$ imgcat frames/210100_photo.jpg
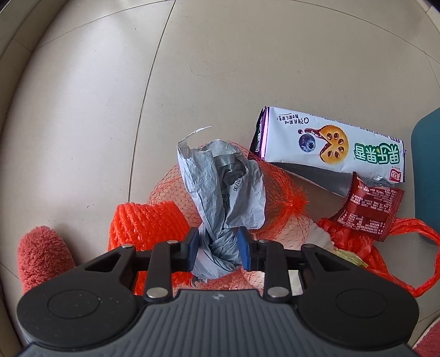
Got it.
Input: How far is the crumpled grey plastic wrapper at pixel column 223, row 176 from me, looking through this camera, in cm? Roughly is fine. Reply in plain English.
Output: The camera is 14 cm from the crumpled grey plastic wrapper at pixel column 223, row 176.
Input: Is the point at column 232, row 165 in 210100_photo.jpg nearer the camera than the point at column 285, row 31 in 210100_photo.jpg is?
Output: yes
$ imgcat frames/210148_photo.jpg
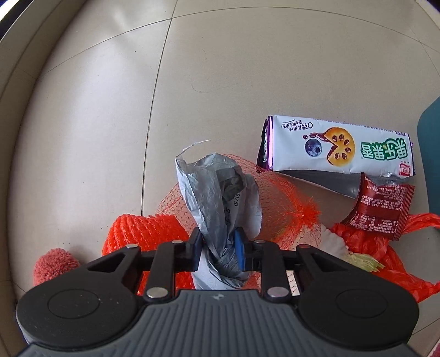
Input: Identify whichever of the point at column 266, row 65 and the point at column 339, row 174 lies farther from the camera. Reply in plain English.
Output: The point at column 266, row 65 is the farther one.
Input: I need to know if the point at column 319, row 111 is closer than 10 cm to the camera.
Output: no
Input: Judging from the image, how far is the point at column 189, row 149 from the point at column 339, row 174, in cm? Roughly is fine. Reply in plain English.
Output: Somewhere around 17 cm.
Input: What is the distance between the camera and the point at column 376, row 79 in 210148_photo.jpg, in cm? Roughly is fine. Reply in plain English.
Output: Maybe 22 cm.
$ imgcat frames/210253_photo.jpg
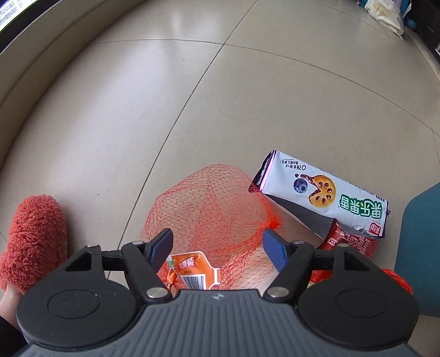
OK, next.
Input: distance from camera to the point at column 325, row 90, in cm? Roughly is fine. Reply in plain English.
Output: I'd say 33 cm.
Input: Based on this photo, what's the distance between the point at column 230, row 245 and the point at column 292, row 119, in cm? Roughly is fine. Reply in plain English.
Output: About 22 cm apart.
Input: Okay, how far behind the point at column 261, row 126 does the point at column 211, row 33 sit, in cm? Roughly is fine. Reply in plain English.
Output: The gap is 10 cm.
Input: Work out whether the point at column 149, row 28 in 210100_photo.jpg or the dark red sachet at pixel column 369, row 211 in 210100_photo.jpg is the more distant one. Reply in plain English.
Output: The point at column 149, row 28 in 210100_photo.jpg lies farther out.
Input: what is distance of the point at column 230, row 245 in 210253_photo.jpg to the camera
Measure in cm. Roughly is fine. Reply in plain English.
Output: Its depth is about 24 cm.
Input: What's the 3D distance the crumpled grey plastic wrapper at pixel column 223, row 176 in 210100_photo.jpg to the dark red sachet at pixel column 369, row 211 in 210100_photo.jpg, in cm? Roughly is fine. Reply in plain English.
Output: Estimated: 15 cm.
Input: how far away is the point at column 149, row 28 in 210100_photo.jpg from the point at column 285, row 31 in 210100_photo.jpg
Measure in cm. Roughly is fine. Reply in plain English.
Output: About 23 cm.
